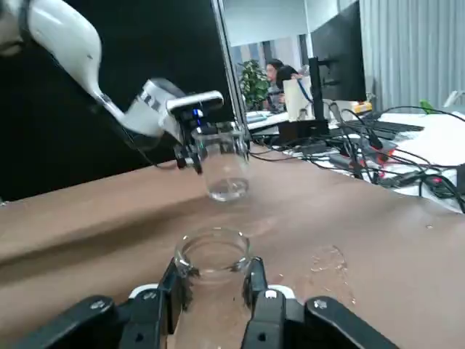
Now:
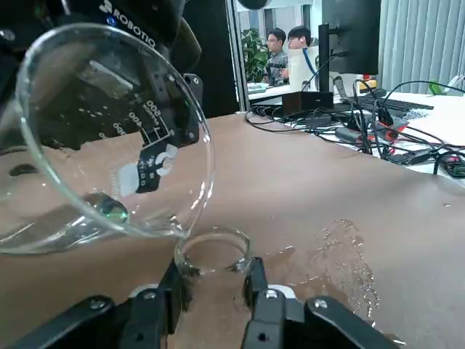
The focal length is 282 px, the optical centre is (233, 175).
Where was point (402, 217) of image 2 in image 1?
[386, 240]
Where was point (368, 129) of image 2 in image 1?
[359, 154]
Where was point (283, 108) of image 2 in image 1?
[281, 137]
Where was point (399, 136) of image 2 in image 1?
[390, 159]
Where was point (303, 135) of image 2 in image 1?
[299, 163]
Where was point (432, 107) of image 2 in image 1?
[423, 128]
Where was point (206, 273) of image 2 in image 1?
moved
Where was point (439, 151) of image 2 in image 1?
[426, 172]
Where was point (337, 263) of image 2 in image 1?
[323, 288]
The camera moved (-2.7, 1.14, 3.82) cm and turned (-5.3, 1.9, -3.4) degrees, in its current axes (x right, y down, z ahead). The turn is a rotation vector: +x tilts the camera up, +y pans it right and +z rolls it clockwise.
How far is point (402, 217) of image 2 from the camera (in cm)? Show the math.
Same point in image 1: (386, 240)
Lens distortion: small
With the camera's turn undone = (386, 240) rotated by (5.3, -1.9, 3.4) degrees = (368, 221)
Disparity in x = 368 - 402 = -34 px
Pixels from centre = 368 - 233 = 135 px
Depth = (focal length · move right - pixels from centre · move ahead) / disparity = (282 · (-2.7) - 135 · 3.82) / (-34) = (-761.4 - 515.7) / (-34) = -1277.1 / (-34) = 37.6 cm
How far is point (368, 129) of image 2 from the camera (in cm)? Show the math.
Same point in image 1: (359, 154)
Lens distortion: small
With the camera's turn undone = (359, 154) rotated by (5.3, -1.9, 3.4) degrees = (351, 135)
Disparity in x = 351 - 368 = -17 px
Pixels from centre = 351 - 233 = 118 px
Depth = (focal length · move right - pixels from centre · move ahead) / disparity = (282 · (-2.7) - 118 · 3.82) / (-17) = (-761.4 - 450.76) / (-17) = -1212.16 / (-17) = 71.3 cm
